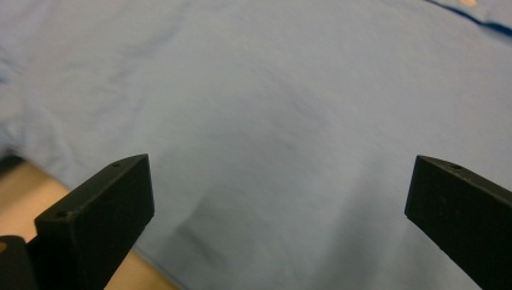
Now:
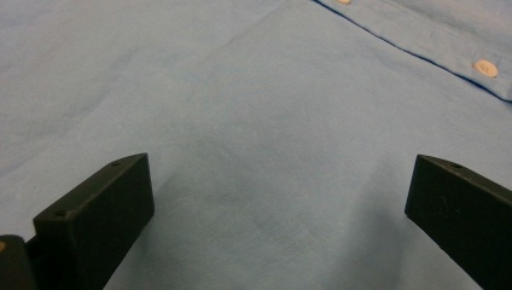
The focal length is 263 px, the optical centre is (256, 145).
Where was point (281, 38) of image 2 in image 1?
[214, 86]
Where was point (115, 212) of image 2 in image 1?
on the gripper
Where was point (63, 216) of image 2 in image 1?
on the gripper
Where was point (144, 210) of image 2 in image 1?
on the gripper
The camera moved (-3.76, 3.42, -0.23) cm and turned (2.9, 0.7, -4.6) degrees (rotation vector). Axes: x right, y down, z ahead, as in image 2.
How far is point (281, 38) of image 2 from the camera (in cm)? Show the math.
In image 1: (214, 86)
Lens distortion: small
Without the rotation = (214, 86) rotated by (-2.9, -0.7, 4.6) degrees = (215, 96)
Disparity in x = 215 - 281 = -66 px
Pixels from centre = 215 - 256 = -41 px
Depth = (focal length * move right - pixels from centre * move ahead) / disparity = (263 * (-3.76) - (-41) * (-0.23)) / (-66) = (-988.88 - 9.43) / (-66) = -998.31 / (-66) = 15.1 cm
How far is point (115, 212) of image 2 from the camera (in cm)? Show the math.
In image 1: it moves with the camera, so can't triangulate
Depth by eye: about 6.5 cm
